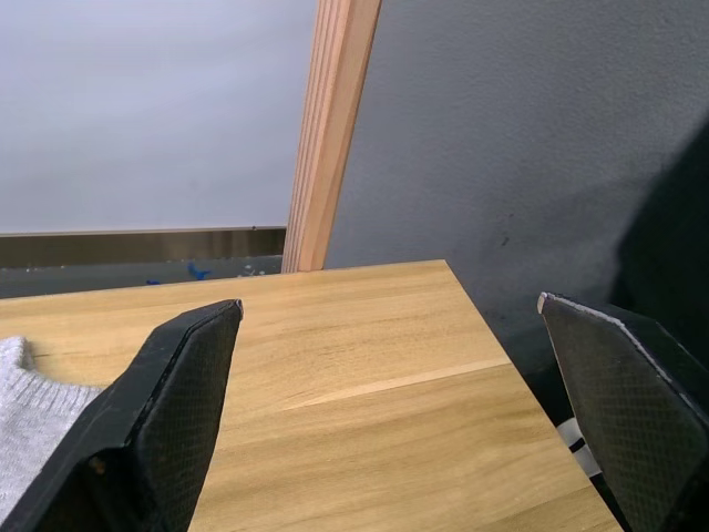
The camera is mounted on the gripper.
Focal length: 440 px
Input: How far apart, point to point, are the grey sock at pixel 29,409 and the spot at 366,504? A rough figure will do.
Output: 17 cm
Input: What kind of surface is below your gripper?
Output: It is a light wooden tabletop with visible grain.
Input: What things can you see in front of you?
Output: Wooden surface, grey knit fabric, wooden post, gripper fingers
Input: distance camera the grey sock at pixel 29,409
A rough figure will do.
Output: 20 cm
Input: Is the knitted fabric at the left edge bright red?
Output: No, it's light grey.
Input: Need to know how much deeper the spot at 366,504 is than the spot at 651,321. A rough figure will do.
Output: 13 cm
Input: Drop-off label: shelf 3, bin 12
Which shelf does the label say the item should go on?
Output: Shelf 3
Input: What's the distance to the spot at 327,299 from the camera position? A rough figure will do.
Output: 30 cm
